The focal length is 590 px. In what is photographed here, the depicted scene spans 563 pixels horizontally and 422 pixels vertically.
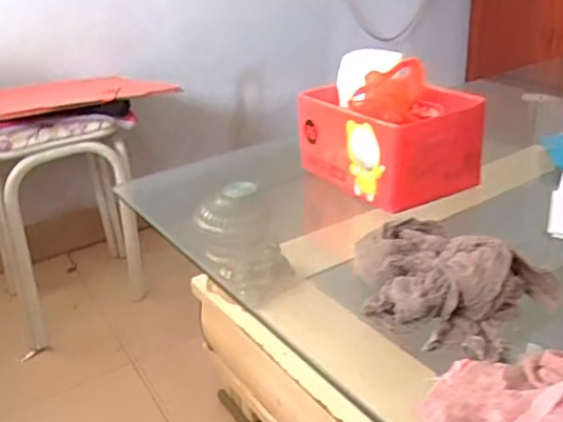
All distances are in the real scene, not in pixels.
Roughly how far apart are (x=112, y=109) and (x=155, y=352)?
19.94 inches

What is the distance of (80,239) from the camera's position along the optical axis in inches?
61.45

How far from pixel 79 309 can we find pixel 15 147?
0.43 m

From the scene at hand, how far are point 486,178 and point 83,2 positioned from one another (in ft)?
3.36

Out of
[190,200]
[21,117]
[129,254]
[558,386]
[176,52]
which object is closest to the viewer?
[558,386]

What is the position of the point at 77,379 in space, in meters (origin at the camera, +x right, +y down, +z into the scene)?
(-0.413, 0.341, 1.203)

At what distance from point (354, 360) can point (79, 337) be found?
699 mm

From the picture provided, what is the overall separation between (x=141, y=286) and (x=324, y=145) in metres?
0.73

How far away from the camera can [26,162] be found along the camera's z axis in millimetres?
1105

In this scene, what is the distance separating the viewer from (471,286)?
547 millimetres

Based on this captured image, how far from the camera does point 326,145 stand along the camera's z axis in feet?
2.77

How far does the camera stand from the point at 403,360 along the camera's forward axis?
84.3 centimetres

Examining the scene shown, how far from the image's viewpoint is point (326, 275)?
986mm

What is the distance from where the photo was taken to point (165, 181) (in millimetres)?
1156

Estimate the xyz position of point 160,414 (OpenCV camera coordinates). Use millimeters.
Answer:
(-234, 392, 1148)

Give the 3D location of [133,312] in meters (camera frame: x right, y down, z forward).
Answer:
(-0.335, 0.228, 1.341)

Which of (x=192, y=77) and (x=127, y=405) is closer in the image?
(x=127, y=405)

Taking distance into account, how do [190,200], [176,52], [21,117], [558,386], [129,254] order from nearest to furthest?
[558,386], [21,117], [190,200], [129,254], [176,52]

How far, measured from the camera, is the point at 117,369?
120.6 cm

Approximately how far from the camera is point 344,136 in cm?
80.8

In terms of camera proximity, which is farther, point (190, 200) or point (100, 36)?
point (100, 36)

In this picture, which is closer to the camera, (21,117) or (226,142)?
(21,117)

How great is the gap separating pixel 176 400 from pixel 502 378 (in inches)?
32.58
